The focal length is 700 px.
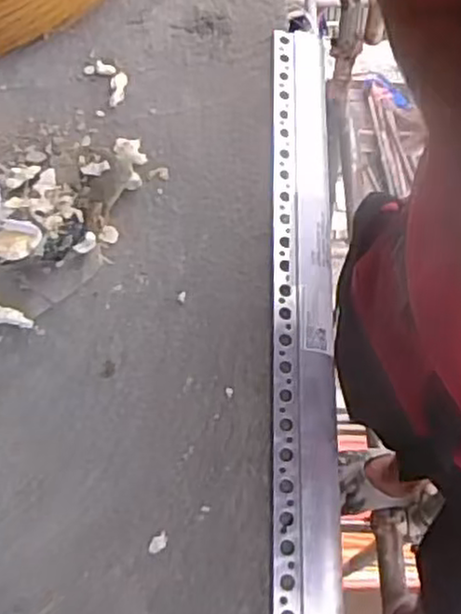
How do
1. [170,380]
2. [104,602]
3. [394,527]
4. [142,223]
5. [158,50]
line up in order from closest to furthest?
[104,602] → [170,380] → [142,223] → [158,50] → [394,527]

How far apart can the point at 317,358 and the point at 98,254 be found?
0.182m

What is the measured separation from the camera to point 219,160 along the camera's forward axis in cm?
56.4

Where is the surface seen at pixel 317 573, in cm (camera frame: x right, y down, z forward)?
(5.4, 16.3, 44.2)

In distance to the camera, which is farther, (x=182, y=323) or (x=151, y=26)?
(x=151, y=26)

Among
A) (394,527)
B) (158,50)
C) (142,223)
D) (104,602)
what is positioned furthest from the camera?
(394,527)

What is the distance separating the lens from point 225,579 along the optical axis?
0.446m

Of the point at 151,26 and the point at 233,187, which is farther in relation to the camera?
the point at 151,26

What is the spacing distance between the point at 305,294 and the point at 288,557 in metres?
0.179

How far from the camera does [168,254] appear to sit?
53.6 cm

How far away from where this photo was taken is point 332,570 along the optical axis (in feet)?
1.458

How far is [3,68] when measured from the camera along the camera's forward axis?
61.1 cm

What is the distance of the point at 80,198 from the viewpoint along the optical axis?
543 mm

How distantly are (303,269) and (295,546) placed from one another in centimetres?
19.2

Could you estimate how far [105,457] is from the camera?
0.480 meters

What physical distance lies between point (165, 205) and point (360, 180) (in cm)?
108.7

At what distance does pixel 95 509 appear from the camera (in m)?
0.467

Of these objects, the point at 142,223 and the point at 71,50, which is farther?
the point at 71,50

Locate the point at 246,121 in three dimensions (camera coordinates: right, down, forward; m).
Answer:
(0.013, -0.154, 0.575)

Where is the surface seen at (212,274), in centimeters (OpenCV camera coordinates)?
(-1.3, -2.5, 52.6)

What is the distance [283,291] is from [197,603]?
0.214 metres

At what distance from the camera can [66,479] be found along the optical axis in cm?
47.6

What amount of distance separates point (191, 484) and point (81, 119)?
0.312 metres
